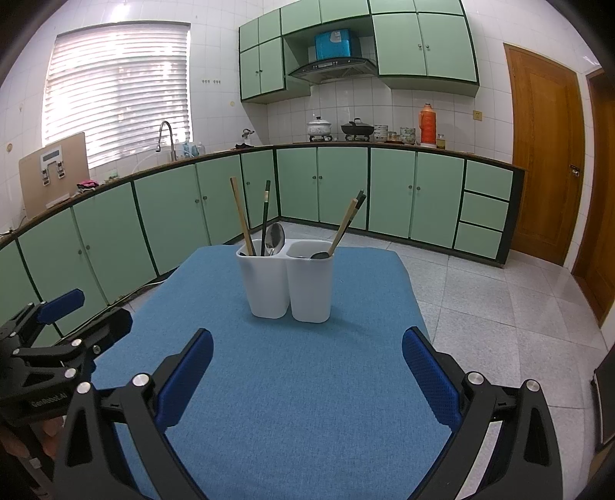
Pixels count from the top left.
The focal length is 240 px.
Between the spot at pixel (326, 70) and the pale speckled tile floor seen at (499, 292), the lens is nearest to the pale speckled tile floor seen at (499, 292).
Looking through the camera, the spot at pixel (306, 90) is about 2.03 m away.
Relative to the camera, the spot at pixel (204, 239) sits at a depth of 1.67 m.
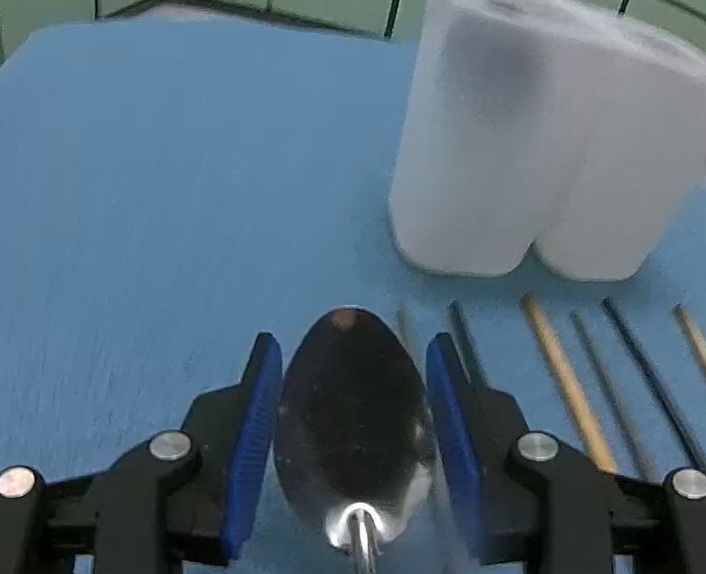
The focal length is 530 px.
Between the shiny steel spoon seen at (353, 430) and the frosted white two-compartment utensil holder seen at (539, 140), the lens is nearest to the shiny steel spoon.
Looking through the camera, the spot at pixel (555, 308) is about 0.23 m away.
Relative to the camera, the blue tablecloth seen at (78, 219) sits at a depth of 0.22 m.
